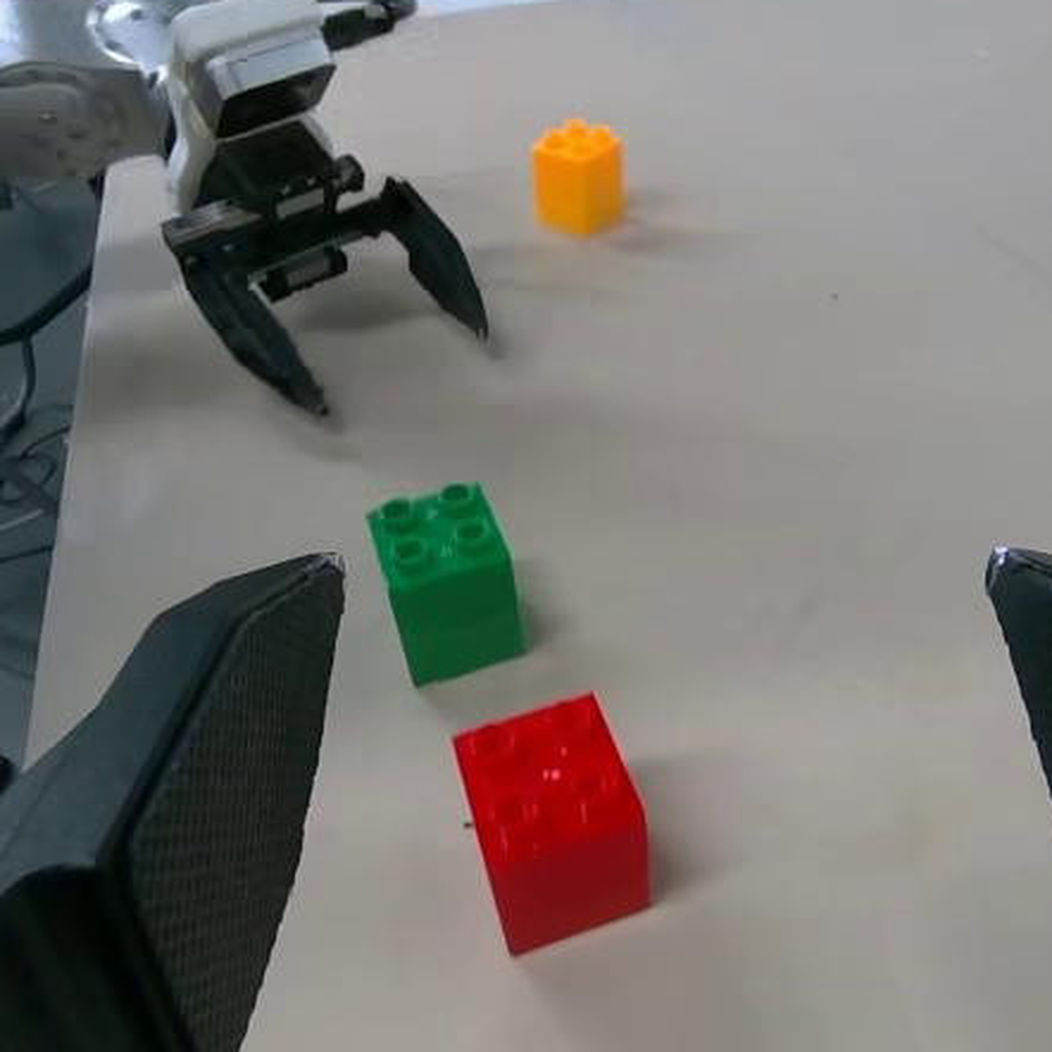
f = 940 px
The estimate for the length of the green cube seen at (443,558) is 4 cm.
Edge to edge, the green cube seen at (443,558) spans 3 cm.
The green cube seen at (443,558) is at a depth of 22 cm.
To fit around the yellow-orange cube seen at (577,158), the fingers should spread 4 cm.
